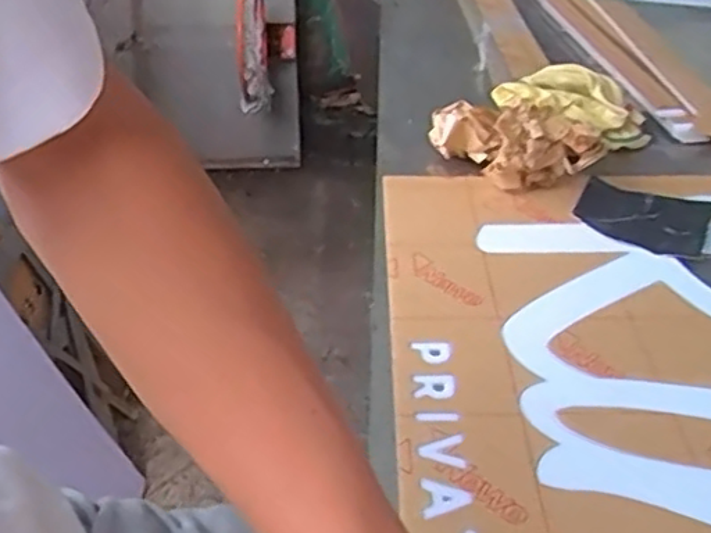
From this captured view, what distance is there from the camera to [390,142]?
86.2cm

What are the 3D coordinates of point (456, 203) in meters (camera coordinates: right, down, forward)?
(0.096, -0.060, 0.749)

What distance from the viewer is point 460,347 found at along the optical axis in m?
0.571

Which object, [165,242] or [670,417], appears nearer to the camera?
[165,242]

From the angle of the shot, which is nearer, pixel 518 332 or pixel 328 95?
pixel 518 332

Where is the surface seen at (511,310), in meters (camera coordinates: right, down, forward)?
(0.121, 0.034, 0.608)

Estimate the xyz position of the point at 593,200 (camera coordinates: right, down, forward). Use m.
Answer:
(0.222, -0.061, 0.731)

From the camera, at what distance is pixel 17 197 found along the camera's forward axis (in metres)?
0.295

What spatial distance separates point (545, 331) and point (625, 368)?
63 mm

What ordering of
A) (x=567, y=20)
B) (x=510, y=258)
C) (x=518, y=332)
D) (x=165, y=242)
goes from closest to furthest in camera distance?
1. (x=165, y=242)
2. (x=518, y=332)
3. (x=510, y=258)
4. (x=567, y=20)

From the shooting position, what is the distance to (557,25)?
119.7 centimetres

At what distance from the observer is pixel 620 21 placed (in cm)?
113.5

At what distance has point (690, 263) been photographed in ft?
2.171

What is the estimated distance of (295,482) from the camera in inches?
11.14

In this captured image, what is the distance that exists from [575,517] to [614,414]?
92 millimetres

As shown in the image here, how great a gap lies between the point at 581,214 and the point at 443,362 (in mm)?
233

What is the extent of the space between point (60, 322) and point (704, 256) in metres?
1.119

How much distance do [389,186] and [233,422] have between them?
51.5 cm

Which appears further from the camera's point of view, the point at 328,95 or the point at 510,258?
the point at 328,95

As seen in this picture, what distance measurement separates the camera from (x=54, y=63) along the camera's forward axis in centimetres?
23.2

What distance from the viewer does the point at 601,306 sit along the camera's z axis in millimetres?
606

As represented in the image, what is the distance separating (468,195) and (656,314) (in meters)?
0.223

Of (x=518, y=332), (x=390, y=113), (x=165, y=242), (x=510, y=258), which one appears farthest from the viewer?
(x=390, y=113)
